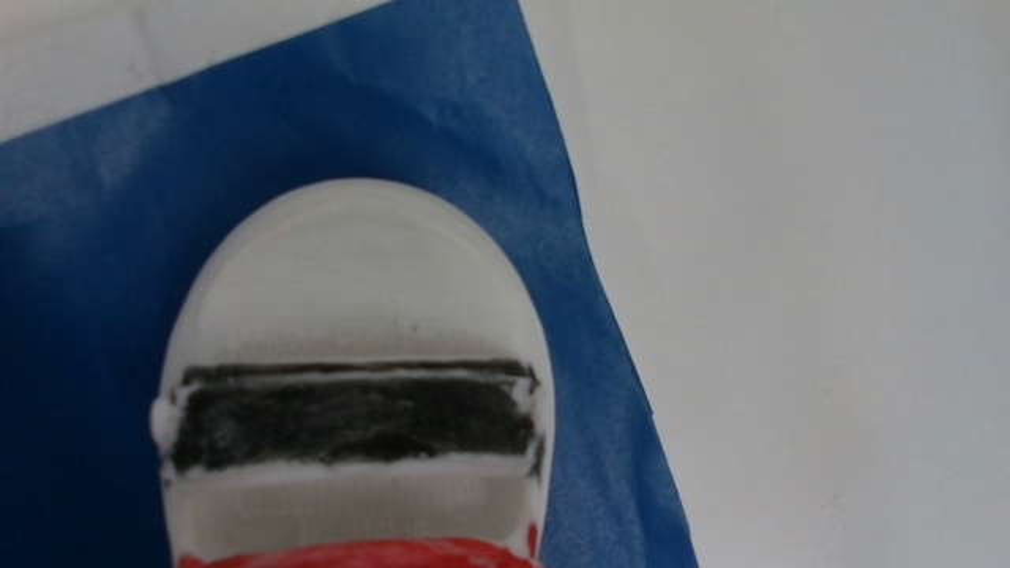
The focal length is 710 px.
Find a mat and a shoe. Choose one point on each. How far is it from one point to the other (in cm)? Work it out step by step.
Mat: pixel (95, 237), depth ≈ 11.7 cm
Shoe: pixel (355, 284), depth ≈ 10.2 cm
Gap in the image plane ≈ 4.6 cm
Depth gap = 11.7 - 10.2 = 1.5 cm
Total distance = √(gap in the image plane² + depth gap²) = √(4.6² + 1.5²) = 4.8 cm
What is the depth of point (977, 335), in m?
0.157
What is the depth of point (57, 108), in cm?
11.2
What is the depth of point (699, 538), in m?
0.157
